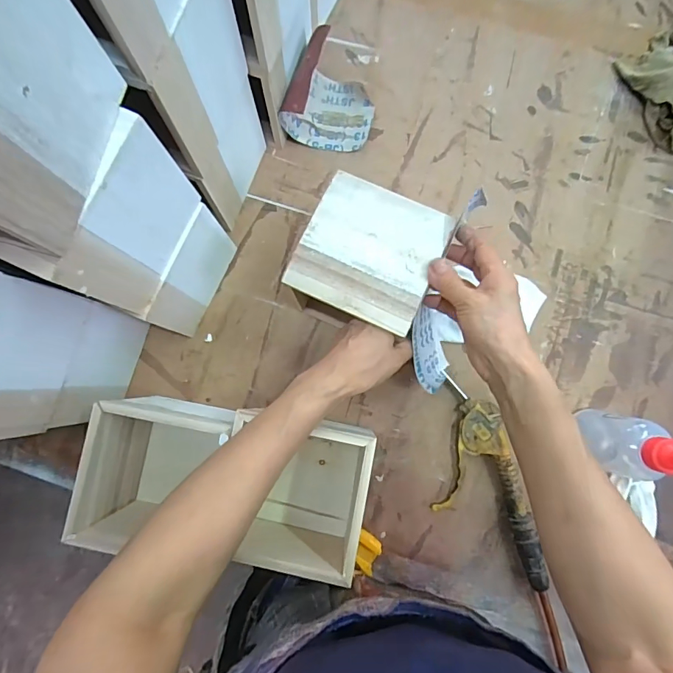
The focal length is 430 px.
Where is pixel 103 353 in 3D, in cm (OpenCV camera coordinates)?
(-22.6, 1.6, 41.7)

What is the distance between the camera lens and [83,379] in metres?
0.40

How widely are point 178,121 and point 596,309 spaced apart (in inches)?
18.35

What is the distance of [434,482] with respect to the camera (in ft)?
1.54

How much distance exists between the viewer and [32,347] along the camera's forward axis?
12.72 inches

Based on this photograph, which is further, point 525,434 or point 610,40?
point 610,40

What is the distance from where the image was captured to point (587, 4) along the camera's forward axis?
541mm

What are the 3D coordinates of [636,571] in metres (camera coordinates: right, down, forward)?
(0.181, 0.142, 0.260)

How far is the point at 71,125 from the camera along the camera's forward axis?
0.759 ft

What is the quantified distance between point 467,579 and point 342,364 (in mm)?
297

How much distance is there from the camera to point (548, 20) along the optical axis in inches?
21.20

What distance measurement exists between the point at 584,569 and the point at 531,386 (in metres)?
0.12

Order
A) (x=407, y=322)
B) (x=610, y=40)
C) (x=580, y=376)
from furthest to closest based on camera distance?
(x=610, y=40) > (x=580, y=376) > (x=407, y=322)

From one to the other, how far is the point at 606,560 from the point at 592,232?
0.37m

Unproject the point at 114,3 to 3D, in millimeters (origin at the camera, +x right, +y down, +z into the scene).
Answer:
(-117, -176, 227)

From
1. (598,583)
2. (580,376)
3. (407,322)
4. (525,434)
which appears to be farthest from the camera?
(580,376)

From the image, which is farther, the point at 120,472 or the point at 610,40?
the point at 610,40

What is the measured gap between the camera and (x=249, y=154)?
48.4 centimetres

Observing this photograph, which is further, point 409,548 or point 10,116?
point 409,548

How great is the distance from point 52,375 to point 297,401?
209 millimetres

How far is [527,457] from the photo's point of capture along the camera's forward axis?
1.032ft

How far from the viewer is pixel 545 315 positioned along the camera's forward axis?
490mm

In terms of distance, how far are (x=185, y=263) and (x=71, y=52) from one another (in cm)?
19.7
